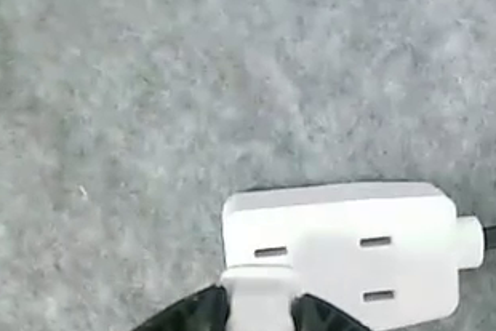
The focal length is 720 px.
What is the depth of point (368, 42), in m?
0.162
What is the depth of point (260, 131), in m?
0.164
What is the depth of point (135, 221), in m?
0.166
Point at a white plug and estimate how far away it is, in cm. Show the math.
Pixel: (380, 250)
Edge pixels: (226, 256), (482, 256)
Size in pixels = 482 - 226 = 256 px
Physical size ≈ 5.6 cm
Distance = focal length × physical size / size in pixels = 720 × 5.6 / 256 = 15.7 cm
